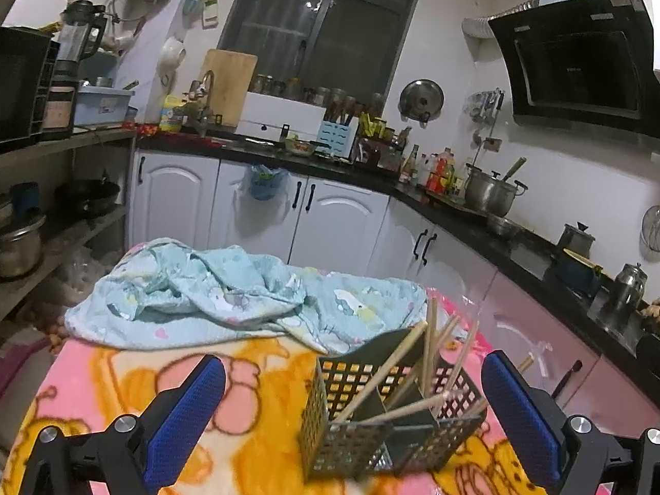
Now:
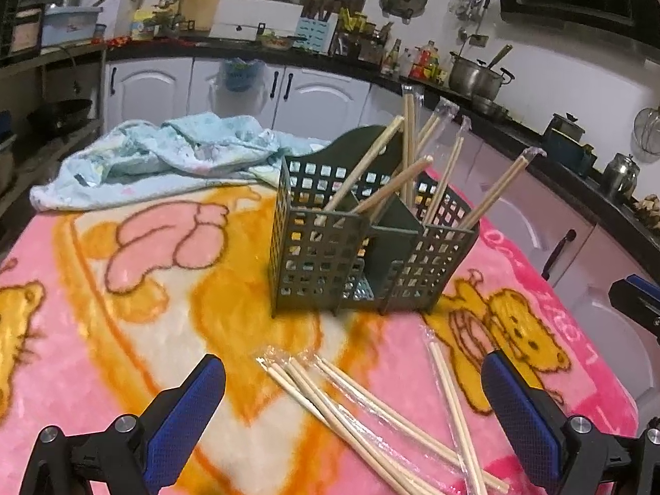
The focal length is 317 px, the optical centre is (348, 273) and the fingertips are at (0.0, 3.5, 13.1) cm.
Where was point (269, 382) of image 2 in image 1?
out of view
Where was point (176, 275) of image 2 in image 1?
[217, 439]
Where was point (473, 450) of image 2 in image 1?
out of view
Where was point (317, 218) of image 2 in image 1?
[349, 426]
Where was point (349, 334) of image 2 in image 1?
out of view
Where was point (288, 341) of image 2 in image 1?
out of view
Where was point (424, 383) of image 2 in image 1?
out of view
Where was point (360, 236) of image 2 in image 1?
[383, 434]
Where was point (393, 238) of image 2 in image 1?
[411, 430]
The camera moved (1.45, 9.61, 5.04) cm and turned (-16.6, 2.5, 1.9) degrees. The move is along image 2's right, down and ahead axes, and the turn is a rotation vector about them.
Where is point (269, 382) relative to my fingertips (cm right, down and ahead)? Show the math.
Same point in image 1: out of view, so can't triangulate
Depth ≈ 22.5 cm
Right of the camera ≈ -6.0 cm
Down from the camera ≈ 8.3 cm
Offset = (right, down, depth) - fingertips = (-6.0, 8.3, 22.5) - (0.0, 3.5, 13.1) = (-6.0, 4.8, 9.4) cm
Is that point where the fingertips would close? no
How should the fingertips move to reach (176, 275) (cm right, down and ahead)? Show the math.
Same point in image 1: (217, 439)
Lens distortion: too large to triangulate
Depth ≈ 27.7 cm
Right of the camera ≈ -16.8 cm
Down from the camera ≈ 0.1 cm
Offset = (right, down, depth) - fingertips = (-16.8, 0.1, 27.7) - (0.0, 3.5, 13.1) = (-16.8, -3.4, 14.6) cm
Is that point where the fingertips would close? no
